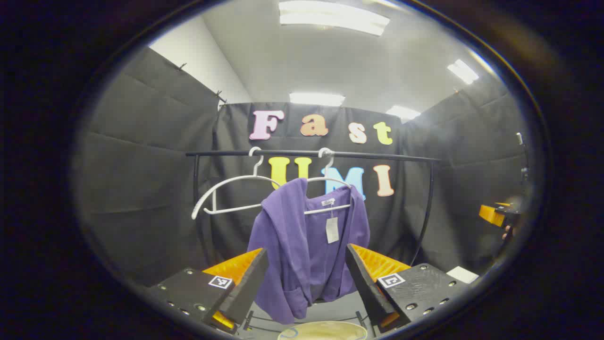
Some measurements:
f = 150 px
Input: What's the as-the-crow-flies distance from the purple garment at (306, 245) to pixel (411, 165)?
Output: about 50.4 in
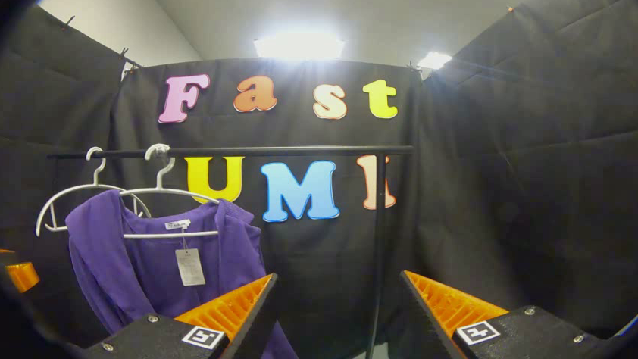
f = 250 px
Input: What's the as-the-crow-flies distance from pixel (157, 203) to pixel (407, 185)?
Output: about 50.2 in
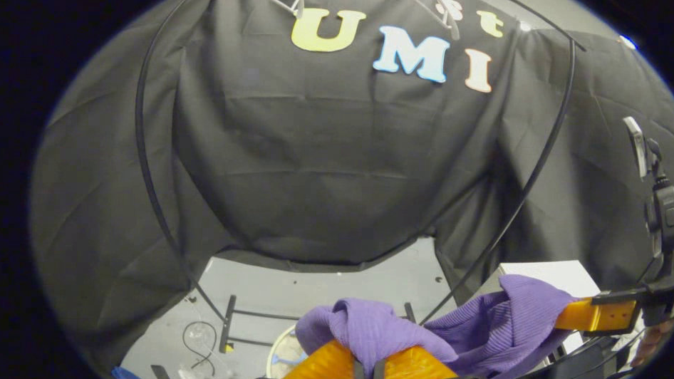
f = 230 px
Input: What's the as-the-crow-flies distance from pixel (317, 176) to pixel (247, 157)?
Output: about 12.5 in
